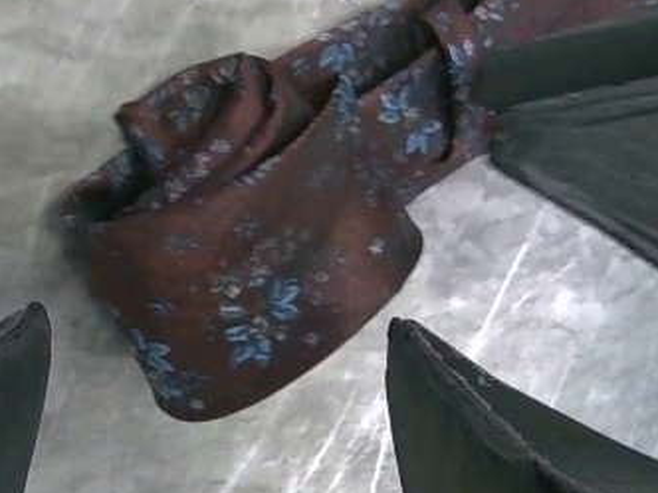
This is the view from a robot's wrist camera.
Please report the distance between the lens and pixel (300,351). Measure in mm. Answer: 167 mm
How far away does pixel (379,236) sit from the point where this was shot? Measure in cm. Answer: 17.9 cm
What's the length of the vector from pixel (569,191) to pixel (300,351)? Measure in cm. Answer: 6.5 cm
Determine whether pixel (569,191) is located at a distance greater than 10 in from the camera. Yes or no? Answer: no
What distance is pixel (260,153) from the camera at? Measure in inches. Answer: 6.4 in
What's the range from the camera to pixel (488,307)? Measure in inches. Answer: 12.1 in
